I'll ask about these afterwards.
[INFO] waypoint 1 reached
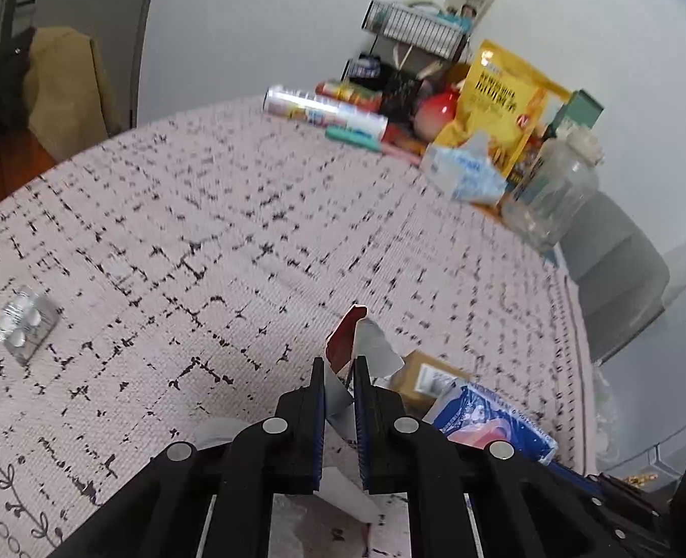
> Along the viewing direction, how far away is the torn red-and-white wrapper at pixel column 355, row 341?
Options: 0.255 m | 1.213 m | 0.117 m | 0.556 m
0.117 m
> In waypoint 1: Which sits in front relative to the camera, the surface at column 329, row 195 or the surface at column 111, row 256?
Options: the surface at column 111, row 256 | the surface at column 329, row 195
the surface at column 111, row 256
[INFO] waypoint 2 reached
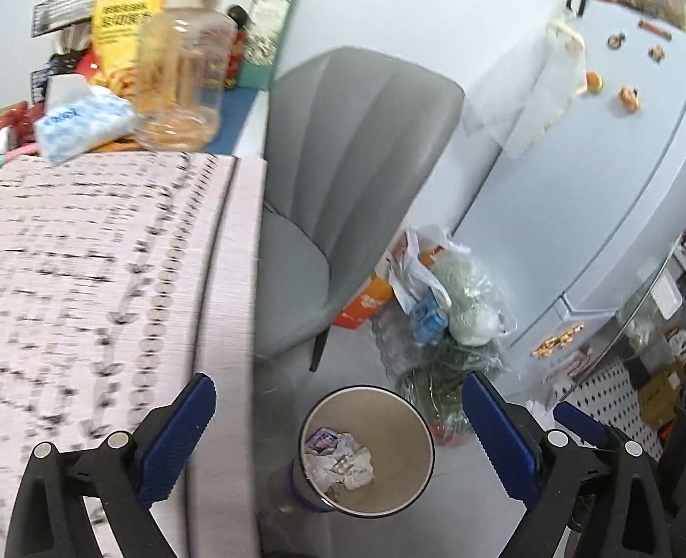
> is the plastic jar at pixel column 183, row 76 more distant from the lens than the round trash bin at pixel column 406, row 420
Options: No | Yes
No
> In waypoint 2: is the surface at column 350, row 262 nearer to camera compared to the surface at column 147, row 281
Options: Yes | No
No
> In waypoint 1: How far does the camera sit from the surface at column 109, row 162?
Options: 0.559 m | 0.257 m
0.257 m
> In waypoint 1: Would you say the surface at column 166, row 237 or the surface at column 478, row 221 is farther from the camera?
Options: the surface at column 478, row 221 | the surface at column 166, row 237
the surface at column 478, row 221
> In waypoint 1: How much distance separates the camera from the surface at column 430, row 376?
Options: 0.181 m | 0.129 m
0.181 m
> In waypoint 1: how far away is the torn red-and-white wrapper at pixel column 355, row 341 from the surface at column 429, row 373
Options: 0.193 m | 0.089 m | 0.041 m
0.089 m
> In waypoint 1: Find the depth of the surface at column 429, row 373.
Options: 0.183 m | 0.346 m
0.183 m
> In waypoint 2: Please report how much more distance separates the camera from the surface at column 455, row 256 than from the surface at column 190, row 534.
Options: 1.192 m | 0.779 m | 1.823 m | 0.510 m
0.779 m
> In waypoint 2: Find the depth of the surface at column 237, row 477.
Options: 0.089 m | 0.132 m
0.132 m
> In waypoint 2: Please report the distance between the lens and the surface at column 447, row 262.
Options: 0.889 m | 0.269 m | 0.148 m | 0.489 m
0.889 m
